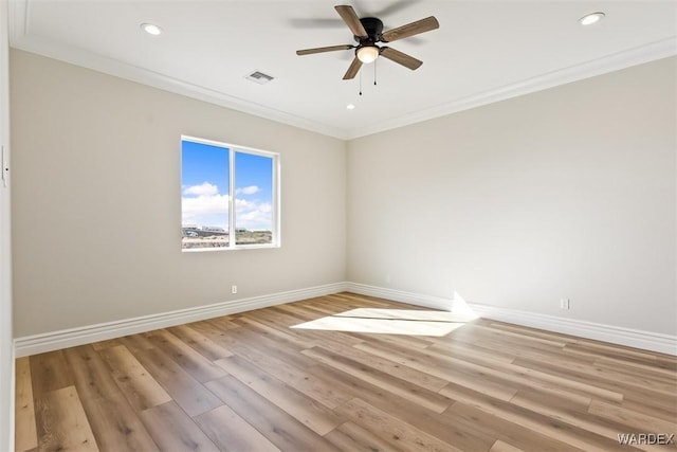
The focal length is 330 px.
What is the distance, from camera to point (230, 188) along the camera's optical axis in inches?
178

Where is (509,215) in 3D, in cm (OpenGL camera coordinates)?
(211, 13, -407)

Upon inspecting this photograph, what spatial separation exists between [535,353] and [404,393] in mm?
1580

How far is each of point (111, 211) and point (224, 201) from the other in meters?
1.34

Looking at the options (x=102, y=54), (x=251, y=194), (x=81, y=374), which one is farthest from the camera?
(x=251, y=194)

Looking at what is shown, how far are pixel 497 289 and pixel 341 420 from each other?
9.62 ft

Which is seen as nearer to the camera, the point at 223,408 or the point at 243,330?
the point at 223,408

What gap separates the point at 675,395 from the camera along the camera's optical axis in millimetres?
2354

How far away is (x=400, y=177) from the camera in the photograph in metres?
5.18

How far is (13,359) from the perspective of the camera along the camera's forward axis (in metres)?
2.67

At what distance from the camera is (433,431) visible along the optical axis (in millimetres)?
1947

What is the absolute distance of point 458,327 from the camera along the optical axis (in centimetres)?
387

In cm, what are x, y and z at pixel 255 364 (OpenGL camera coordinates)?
(-72, -120, -285)

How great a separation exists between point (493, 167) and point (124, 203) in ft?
14.3

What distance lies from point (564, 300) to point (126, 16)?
16.5 feet

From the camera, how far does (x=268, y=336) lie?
11.6 feet

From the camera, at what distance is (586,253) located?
11.5 feet

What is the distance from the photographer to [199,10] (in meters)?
2.61

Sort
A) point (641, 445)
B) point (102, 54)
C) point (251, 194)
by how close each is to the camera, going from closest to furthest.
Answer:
point (641, 445)
point (102, 54)
point (251, 194)

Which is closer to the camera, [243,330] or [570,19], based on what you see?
[570,19]

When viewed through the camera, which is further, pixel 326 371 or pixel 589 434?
pixel 326 371

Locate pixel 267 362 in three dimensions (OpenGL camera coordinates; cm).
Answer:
(-63, -120, -288)

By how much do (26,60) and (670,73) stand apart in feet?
19.5
